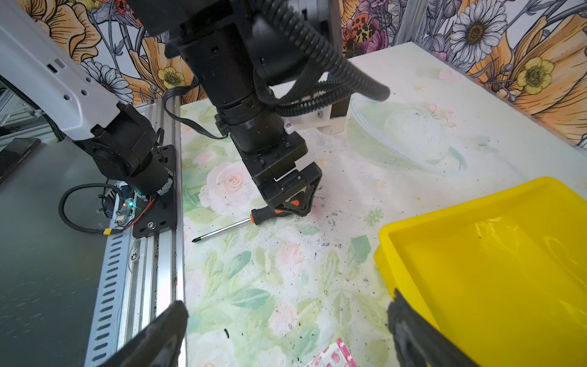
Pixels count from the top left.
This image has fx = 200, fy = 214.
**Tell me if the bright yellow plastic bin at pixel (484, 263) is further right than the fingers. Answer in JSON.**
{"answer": true}

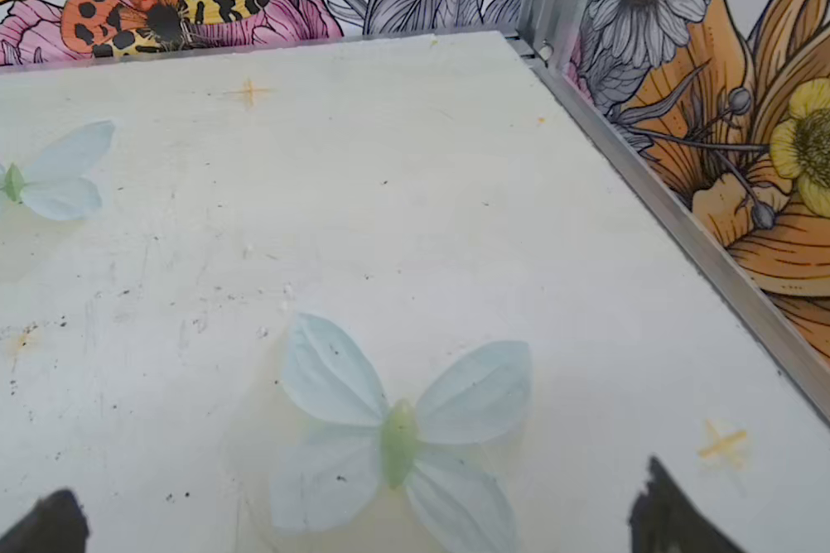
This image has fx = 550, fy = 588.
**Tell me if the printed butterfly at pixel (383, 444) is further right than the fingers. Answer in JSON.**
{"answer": true}

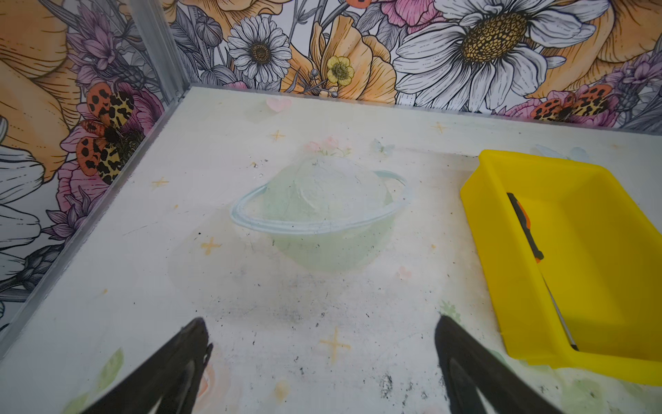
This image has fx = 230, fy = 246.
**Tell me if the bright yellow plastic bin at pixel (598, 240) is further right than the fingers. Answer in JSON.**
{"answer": true}

